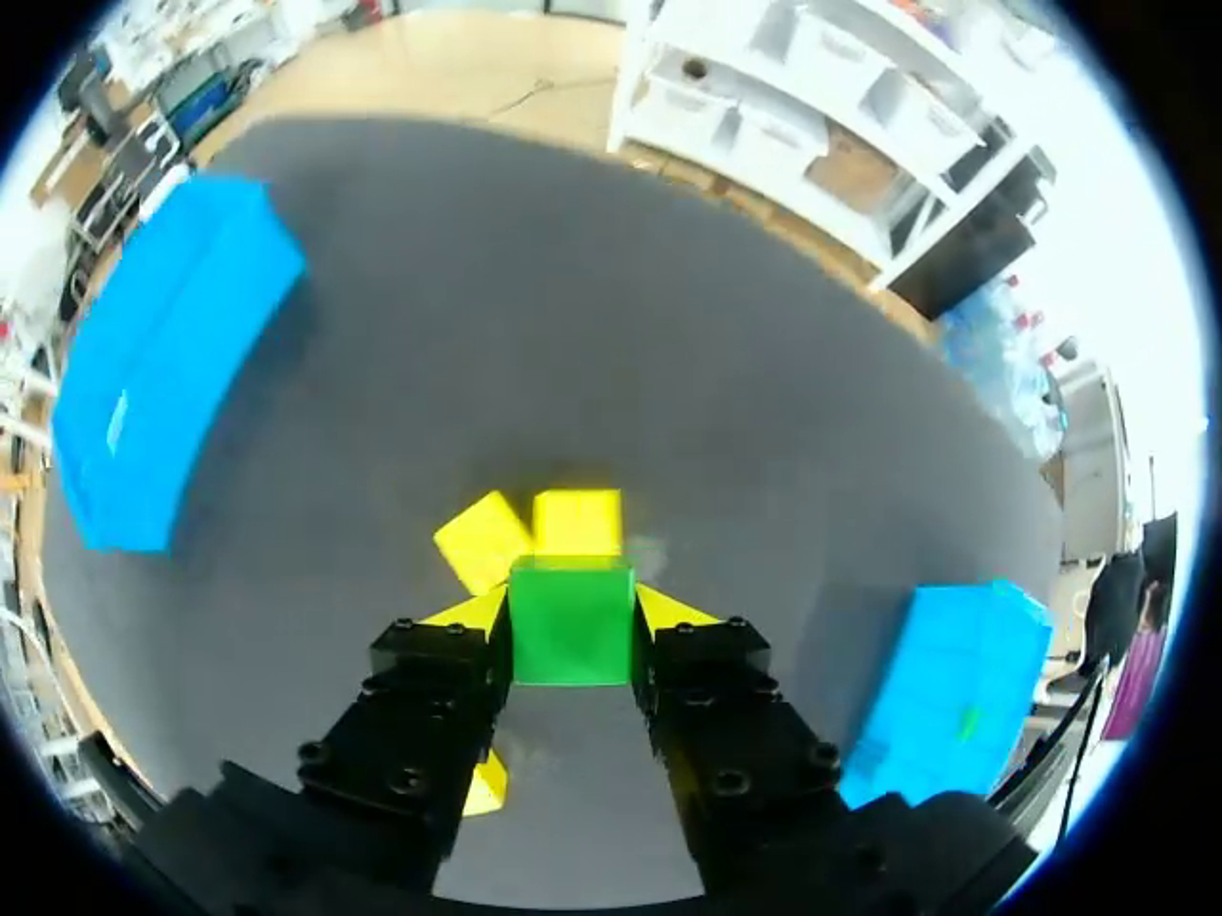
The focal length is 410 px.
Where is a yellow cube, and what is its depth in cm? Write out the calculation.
Pixel: (579, 523)
Edges: (535, 523), (621, 523)
Span in pixels = 621 − 535 = 86 px
True span ≈ 3.1 cm
Distance = focal length × true span / span in pixels = 410 × 3.1 / 86 = 14.8 cm
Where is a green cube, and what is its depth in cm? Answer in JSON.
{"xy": [569, 602], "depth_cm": 10.3}
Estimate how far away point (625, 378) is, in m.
0.188
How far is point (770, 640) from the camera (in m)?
0.167
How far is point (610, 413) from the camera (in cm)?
18.4
